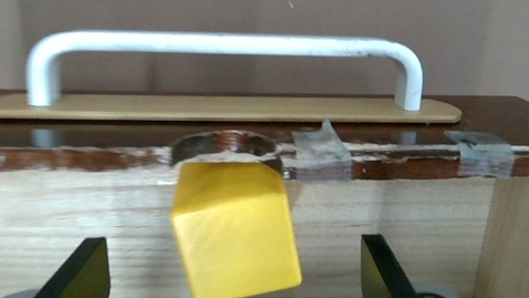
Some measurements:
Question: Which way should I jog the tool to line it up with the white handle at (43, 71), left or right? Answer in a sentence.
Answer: Relative to my fingers, the white handle at (43, 71) is on my left.

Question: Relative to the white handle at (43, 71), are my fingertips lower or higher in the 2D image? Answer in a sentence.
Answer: The fingertips are lower in the 2D image.

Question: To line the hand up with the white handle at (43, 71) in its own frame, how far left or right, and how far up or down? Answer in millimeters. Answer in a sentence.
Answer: To center the white handle at (43, 71) on the tool axis, the gripper moves 76 millimeters left and 65 millimeters up.

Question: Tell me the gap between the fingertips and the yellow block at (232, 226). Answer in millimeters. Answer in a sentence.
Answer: Measured from the fingertips, the yellow block at (232, 226) is 8 millimeters away.

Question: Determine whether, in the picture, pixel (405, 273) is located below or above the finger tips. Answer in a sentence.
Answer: Pixel (405, 273) appears below the finger tips in the picture.

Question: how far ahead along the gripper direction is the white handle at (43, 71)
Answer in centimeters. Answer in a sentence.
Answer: Along the gripper's pointing direction, the white handle at (43, 71) lies ahead of the fingertips by 1.4 centimeters.

